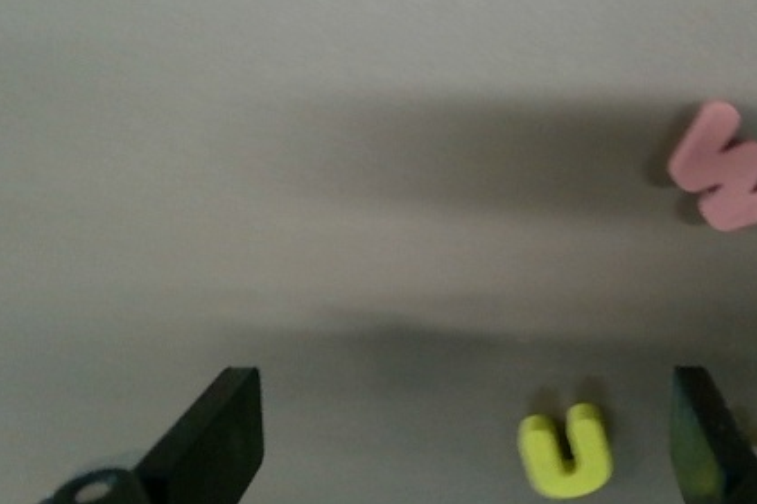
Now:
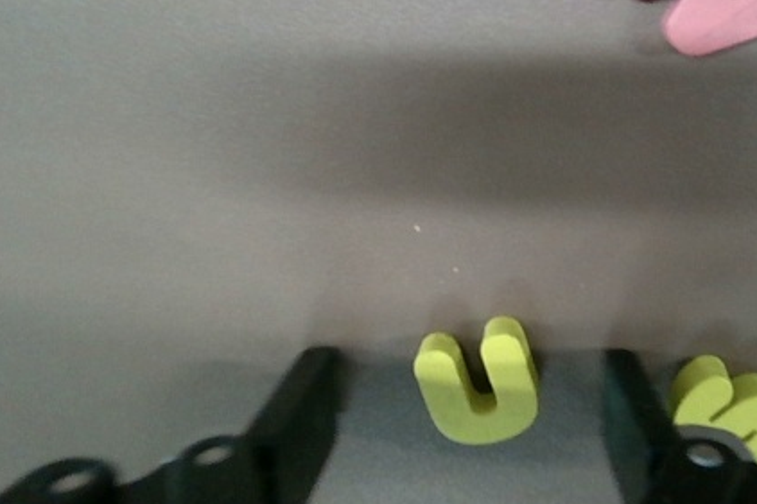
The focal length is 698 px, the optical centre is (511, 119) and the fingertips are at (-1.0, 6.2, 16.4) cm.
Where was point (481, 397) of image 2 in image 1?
[567, 462]
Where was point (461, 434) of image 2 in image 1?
[552, 491]
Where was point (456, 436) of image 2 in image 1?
[547, 493]
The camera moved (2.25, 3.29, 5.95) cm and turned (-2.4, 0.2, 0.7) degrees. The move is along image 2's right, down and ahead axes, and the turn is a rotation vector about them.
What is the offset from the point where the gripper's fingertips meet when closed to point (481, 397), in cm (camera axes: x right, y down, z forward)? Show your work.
Same point in image 1: (567, 462)
Lens distortion: small
With the camera's turn undone = (567, 462) rotated by (2.4, -0.2, -0.7) degrees = (567, 426)
Shift in x = 567 - 481 = 86 px
Pixels from centre = 567 - 511 = 56 px
Depth = (focal length * move right - pixels from centre * move ahead) / shift = (698 * 2.25 - 56 * 5.95) / 86 = (1570.5 - 333.2) / 86 = 1237.3 / 86 = 14.4 cm
Right of the camera = (x - centre x) * depth / focal length = (481 - 511) * 14.4 / 698 = -0.6 cm
Down from the camera = (y - centre y) * depth / focal length = (397 - 119) * 14.4 / 698 = 5.7 cm
Offset = (right, down, depth) - fingertips = (-0.6, 5.7, 14.4) - (-1.0, 6.2, 16.4) = (0.4, -0.5, -2.0) cm
If I closed now, would that point be between the fingertips? yes
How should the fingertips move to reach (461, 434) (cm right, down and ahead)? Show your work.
Same point in image 1: (552, 491)
Lens distortion: small
With the camera's turn undone = (552, 491) rotated by (2.4, -0.2, -0.7) degrees = (553, 454)
Shift in x = 553 - 461 = 92 px
Pixels from centre = 553 - 511 = 42 px
Depth = (focal length * move right - pixels from centre * move ahead) / shift = (698 * 2.25 - 42 * 5.95) / 92 = (1570.5 - 249.9) / 92 = 1320.6 / 92 = 14.4 cm
Right of the camera = (x - centre x) * depth / focal length = (461 - 511) * 14.4 / 698 = -1.0 cm
Down from the camera = (y - centre y) * depth / focal length = (434 - 119) * 14.4 / 698 = 6.5 cm
Offset = (right, down, depth) - fingertips = (-1.0, 6.5, 14.4) - (-1.0, 6.2, 16.4) = (0.0, 0.3, -2.0) cm
If I closed now, would that point be between the fingertips? yes
